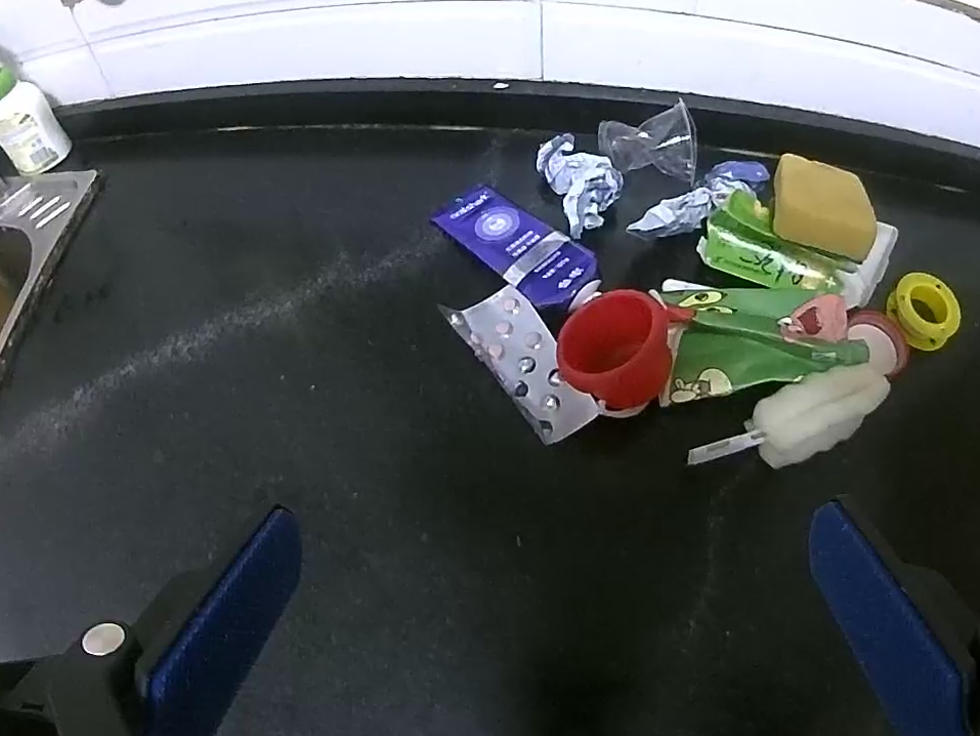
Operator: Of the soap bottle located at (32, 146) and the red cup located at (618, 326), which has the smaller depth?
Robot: The nearer one is the red cup.
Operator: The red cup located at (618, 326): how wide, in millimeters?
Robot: My estimate is 68 mm.
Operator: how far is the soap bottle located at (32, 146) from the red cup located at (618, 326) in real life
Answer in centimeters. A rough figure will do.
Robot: That's roughly 64 cm.
